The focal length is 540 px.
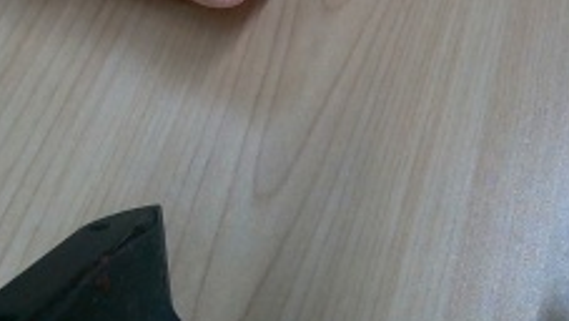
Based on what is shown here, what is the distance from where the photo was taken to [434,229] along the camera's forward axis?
119mm

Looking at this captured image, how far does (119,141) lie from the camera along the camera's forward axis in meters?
0.14

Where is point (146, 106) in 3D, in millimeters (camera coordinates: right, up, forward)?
(-34, 13, 145)

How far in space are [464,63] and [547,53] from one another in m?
0.02

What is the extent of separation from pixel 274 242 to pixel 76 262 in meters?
0.05

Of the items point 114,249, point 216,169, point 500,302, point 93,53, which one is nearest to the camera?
point 114,249

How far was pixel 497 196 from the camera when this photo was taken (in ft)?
0.40

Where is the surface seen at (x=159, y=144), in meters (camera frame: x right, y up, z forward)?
(-0.030, 0.004, 0.139)

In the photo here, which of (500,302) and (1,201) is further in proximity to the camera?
(1,201)

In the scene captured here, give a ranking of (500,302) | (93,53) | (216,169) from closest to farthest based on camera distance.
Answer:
1. (500,302)
2. (216,169)
3. (93,53)

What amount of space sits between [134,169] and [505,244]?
0.292 feet

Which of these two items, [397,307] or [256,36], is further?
[256,36]

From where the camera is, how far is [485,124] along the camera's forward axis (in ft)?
0.42

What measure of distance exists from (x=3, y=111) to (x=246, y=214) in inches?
2.81

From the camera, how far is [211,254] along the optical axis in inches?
4.85

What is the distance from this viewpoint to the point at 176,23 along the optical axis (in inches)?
6.20

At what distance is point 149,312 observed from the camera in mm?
88

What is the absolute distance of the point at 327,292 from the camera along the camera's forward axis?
0.378 feet

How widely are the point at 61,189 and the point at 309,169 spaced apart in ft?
0.20

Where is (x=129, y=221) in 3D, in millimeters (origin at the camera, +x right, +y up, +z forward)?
(-25, -10, 90)

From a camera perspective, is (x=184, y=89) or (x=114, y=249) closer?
(x=114, y=249)

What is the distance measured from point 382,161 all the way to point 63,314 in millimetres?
81

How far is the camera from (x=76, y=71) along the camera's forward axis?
0.15 m
